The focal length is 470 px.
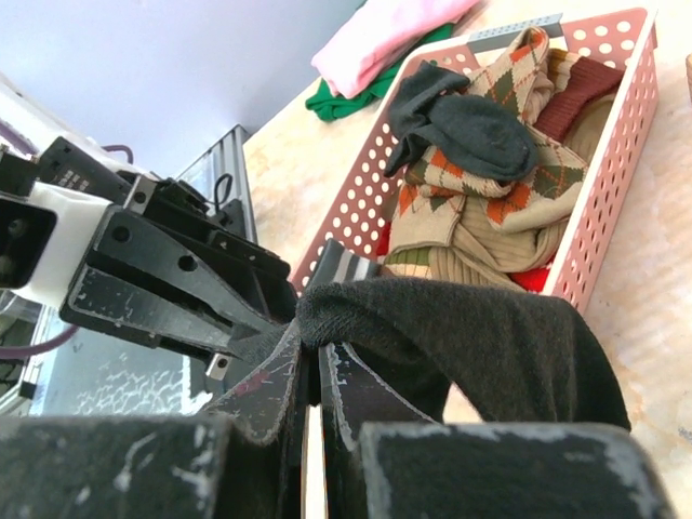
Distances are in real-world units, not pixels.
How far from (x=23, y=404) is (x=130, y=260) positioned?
0.755 m

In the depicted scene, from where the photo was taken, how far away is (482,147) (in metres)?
0.330

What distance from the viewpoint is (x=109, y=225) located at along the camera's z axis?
20.3 centimetres

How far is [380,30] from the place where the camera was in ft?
1.803

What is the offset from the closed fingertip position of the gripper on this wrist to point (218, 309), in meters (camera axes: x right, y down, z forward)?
(-0.048, 0.001, 0.058)

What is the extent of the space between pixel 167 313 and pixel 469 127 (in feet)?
0.806

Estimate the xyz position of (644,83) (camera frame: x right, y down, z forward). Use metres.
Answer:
(0.205, -0.121, 0.325)

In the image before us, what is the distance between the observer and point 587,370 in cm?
19.0

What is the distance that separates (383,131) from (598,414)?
0.311 meters

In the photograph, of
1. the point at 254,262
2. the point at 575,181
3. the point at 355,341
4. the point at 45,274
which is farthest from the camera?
the point at 575,181

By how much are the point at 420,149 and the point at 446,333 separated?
0.872ft

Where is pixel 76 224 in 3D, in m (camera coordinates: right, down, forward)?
(-0.120, -0.016, 0.202)

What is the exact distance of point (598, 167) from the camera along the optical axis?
10.83 inches

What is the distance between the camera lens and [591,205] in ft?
0.938

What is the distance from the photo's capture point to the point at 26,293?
0.653ft

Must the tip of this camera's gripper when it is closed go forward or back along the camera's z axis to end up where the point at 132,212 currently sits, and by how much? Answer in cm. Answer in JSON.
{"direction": "forward", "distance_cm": 6.4}

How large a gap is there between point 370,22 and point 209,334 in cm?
48.7

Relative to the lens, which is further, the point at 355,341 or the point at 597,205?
the point at 597,205

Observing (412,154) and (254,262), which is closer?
(254,262)

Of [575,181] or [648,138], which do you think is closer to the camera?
[575,181]

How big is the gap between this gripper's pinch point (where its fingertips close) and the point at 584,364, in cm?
11.3

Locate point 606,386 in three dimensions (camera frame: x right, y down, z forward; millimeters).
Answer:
(108, 53, 197)

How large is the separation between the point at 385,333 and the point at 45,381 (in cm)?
85.0

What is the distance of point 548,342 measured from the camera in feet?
0.552

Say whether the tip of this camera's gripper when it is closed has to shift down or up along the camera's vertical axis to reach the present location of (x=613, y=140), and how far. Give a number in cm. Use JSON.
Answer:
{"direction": "up", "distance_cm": 9.5}

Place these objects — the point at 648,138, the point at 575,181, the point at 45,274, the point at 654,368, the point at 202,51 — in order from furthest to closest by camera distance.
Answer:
1. the point at 202,51
2. the point at 648,138
3. the point at 575,181
4. the point at 654,368
5. the point at 45,274

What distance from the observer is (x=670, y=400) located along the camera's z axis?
26.9 centimetres
